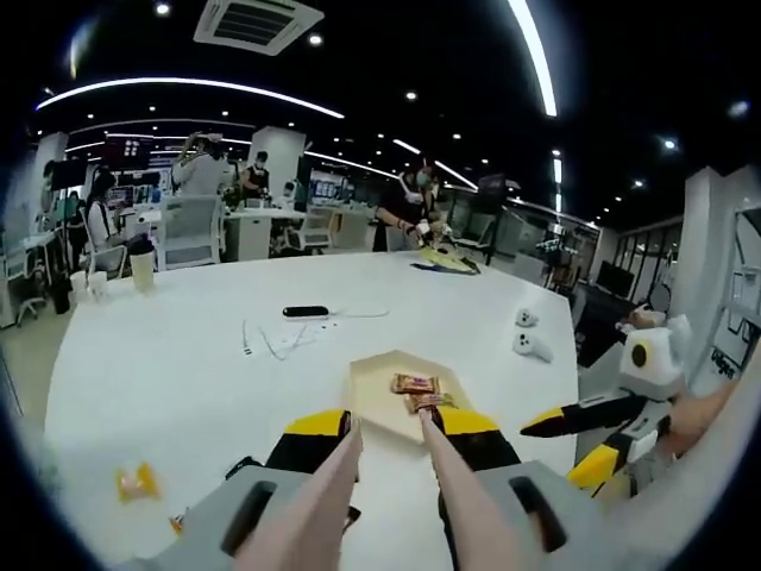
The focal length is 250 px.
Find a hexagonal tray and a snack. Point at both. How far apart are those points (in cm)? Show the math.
Hexagonal tray: at (373, 401), depth ≈ 37.9 cm
Snack: at (406, 383), depth ≈ 41.0 cm
Difference across the image ≈ 5.7 cm
Depth difference = 41.0 - 37.9 = 3.1 cm
Straight-line distance = √(difference across the image² + depth difference²) = √(5.7² + 3.1²) = 6.5 cm
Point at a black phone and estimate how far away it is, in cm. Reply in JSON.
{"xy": [297, 312], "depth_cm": 59.1}
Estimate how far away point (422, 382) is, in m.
0.412
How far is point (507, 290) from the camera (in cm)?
128.0
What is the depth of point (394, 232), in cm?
169.2
